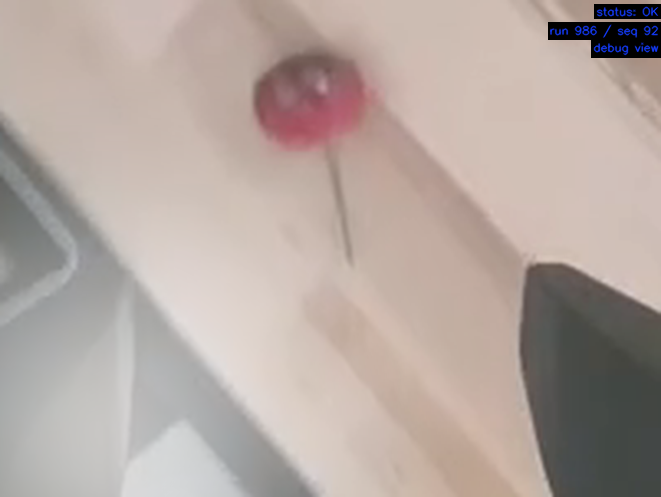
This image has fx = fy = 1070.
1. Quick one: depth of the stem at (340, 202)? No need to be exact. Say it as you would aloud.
twenty-five centimetres
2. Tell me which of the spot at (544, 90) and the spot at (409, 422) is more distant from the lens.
the spot at (409, 422)
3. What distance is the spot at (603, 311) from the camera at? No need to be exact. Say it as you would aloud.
ten centimetres
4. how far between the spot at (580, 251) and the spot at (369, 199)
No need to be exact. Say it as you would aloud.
five centimetres
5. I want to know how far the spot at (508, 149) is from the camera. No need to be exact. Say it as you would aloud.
twenty-two centimetres
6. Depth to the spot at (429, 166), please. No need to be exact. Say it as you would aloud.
twenty-three centimetres
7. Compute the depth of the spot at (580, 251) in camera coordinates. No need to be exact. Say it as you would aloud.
twenty-two centimetres
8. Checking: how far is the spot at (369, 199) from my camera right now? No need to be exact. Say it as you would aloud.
twenty-four centimetres
